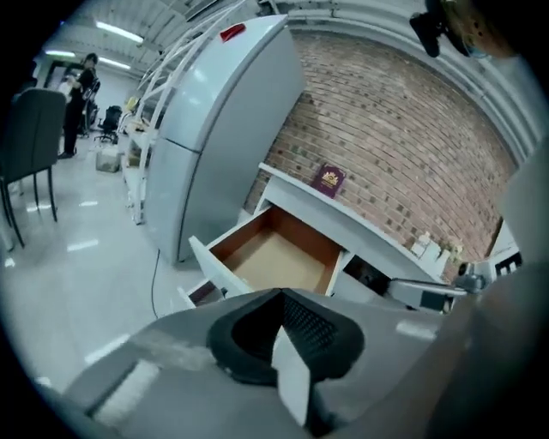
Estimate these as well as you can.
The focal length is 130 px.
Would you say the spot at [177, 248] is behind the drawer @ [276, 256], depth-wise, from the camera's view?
Yes
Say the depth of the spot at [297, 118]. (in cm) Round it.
Roughly 79 cm
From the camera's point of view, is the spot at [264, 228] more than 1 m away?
No
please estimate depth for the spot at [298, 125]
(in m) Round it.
Roughly 0.80 m
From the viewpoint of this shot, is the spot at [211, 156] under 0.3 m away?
No
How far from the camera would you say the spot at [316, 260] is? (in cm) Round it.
Roughly 42 cm
